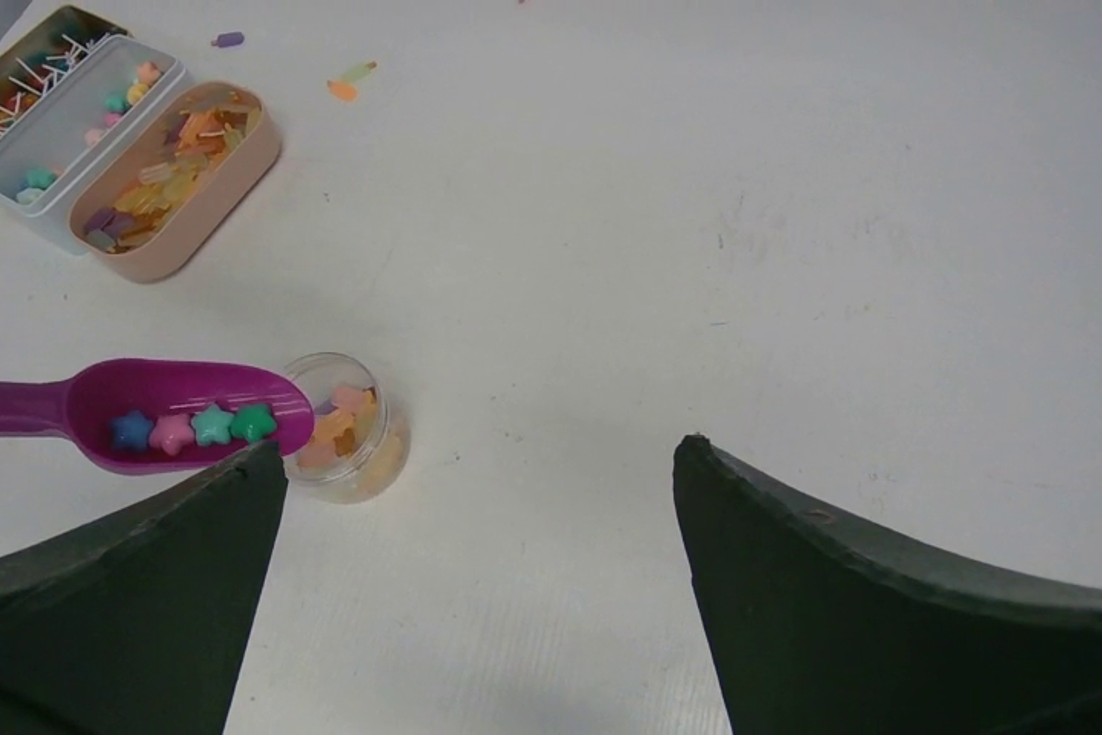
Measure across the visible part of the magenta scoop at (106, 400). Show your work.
True span ≈ 5.4 cm
Endpoints: (106, 362), (106, 469)
Apparent span = 469 - 362 = 107 px
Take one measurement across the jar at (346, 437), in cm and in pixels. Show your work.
True span ≈ 9.3 cm
Endpoints: (345, 355), (347, 502)
Apparent span = √((347 - 345)² + (502 - 355)²) = 147 px
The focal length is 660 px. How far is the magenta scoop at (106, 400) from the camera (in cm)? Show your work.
Depth = focal length × true span / apparent span = 660 × 5.4 / 107 = 33.3 cm
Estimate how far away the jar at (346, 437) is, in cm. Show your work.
Depth = focal length × true span / apparent span = 660 × 9.3 / 147 = 41.8 cm
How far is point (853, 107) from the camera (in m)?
0.508
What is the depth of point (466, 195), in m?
0.534
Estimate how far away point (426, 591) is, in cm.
39.8
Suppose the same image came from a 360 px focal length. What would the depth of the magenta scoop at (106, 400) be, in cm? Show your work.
Depth = focal length × true span / apparent span = 360 × 5.4 / 107 = 18.2 cm
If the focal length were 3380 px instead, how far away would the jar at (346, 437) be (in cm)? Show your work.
Depth = focal length × true span / apparent span = 3380 × 9.3 / 147 = 213.8 cm
